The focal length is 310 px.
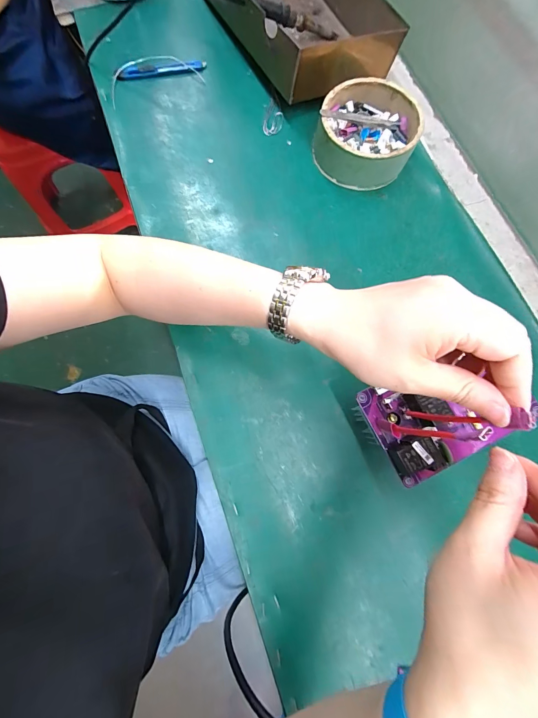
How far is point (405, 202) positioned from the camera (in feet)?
1.28

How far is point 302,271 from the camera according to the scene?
21.2 centimetres

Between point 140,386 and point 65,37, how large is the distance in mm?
749

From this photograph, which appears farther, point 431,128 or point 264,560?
point 431,128

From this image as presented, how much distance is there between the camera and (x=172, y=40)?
418mm

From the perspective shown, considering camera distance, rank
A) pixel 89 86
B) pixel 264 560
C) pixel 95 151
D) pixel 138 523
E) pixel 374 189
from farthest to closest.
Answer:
pixel 95 151, pixel 89 86, pixel 374 189, pixel 264 560, pixel 138 523

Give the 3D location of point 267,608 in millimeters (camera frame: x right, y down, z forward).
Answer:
(-3, 226, 303)

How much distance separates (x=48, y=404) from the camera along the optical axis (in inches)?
8.92

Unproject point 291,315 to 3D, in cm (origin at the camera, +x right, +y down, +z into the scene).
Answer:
(1.4, -3.0, 20.2)

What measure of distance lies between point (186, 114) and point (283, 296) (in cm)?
37.5

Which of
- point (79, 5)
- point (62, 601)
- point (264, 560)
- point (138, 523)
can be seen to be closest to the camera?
point (62, 601)

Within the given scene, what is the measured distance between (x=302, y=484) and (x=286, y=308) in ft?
0.63

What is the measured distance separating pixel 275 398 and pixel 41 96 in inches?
34.49

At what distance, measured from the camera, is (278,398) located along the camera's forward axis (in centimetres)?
33.5

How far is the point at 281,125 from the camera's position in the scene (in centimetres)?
40.1

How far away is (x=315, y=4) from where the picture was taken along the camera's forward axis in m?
0.45

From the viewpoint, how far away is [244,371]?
34.0 cm

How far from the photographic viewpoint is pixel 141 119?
39.4 centimetres

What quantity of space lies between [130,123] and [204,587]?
2.095 ft

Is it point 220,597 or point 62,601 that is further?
point 220,597

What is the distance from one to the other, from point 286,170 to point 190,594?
0.58 m

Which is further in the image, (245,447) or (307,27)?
(307,27)

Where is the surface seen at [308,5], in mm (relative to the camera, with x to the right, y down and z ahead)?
(62, -565, 452)
